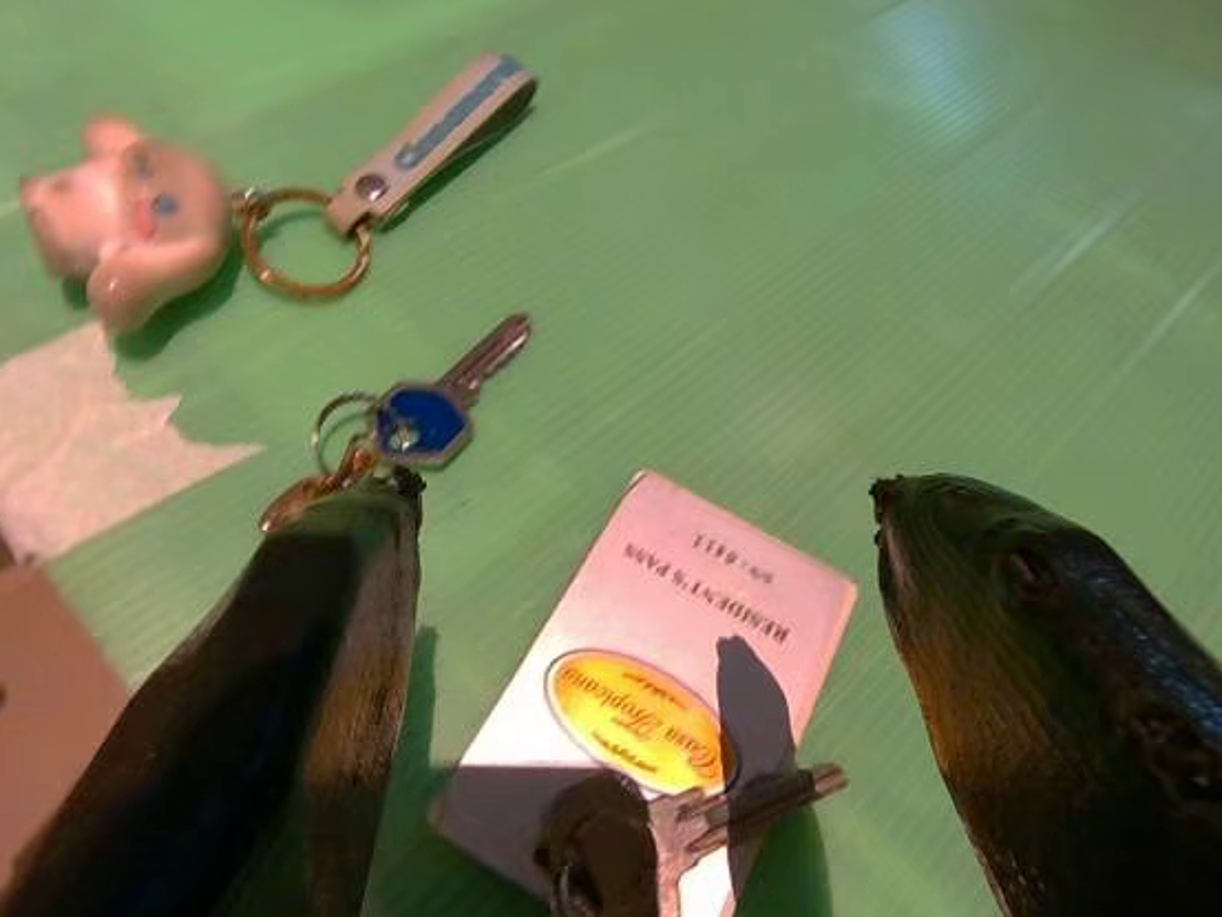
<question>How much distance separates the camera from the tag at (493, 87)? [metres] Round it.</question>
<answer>0.24 m</answer>
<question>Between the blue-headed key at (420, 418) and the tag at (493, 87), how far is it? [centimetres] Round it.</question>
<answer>10 cm</answer>
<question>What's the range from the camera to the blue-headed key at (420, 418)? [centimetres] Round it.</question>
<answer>19 cm</answer>
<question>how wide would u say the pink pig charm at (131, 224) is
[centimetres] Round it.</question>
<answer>4 cm</answer>
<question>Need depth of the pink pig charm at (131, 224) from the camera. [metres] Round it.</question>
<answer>0.18 m</answer>
